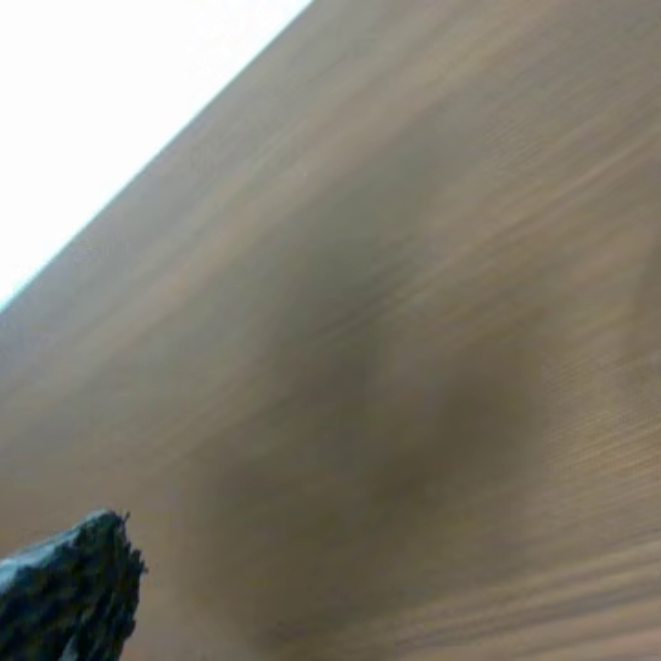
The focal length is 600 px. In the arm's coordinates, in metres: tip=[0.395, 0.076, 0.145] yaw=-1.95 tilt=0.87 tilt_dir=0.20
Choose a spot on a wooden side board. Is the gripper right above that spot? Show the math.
Wooden side board: pixel (324, 364)
Spot straight below the gripper: (647, 516)
Offset right in the image ≈ -0.164 m
Offset up in the image ≈ 0.076 m
Image right, in the arm's axes = (cos(yaw), sin(yaw)) = (cos(-1.95), sin(-1.95)) = (-0.370, -0.929)
Image up, in the arm's axes = (-sin(yaw), cos(yaw)) = (0.929, -0.370)
Move = offset right · image right + offset up · image up = -0.164 · (-0.370, -0.929) + 0.076 · (0.929, -0.370) = (0.131, 0.124) m
Target = tip + move = (0.395, 0.076) + (0.131, 0.124) = (0.526, 0.200) m
Length of the move = √(0.131² + 0.124²) = 0.180 m
Lined up (within 0.02 m)? 0.180 ≥ 0.02, so no
